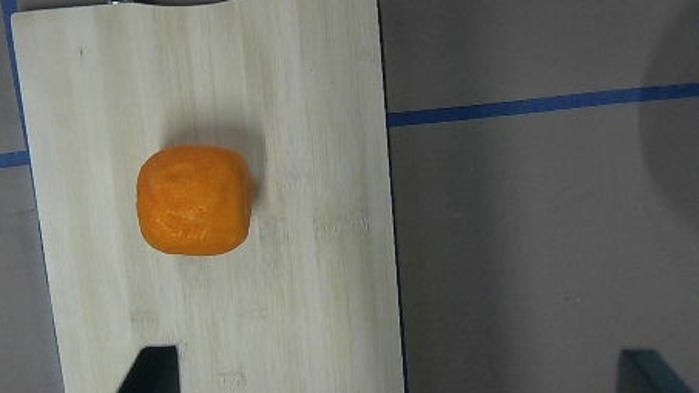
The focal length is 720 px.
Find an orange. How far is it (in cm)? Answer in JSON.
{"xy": [193, 201], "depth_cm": 42.1}
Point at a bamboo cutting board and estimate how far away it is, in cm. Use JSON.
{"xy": [292, 347], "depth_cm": 50.5}
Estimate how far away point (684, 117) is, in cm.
50.6
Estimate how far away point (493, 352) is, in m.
0.53
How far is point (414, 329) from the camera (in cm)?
52.0
